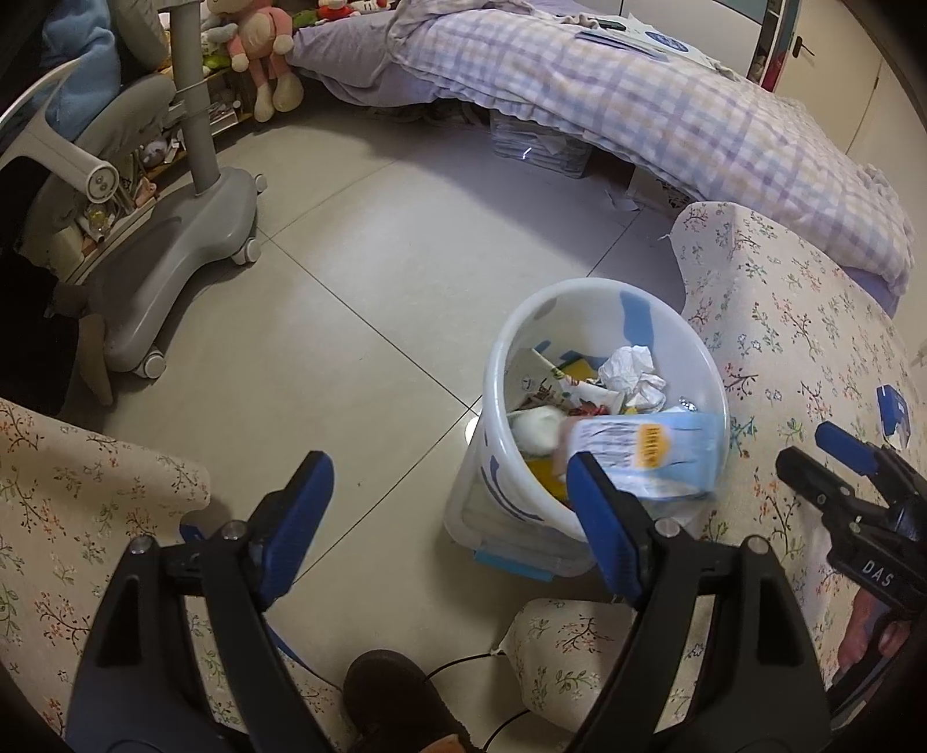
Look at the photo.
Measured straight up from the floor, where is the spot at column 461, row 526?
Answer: 12.5 centimetres
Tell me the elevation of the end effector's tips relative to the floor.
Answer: 36.4 centimetres
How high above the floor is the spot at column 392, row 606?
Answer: 0.0 centimetres
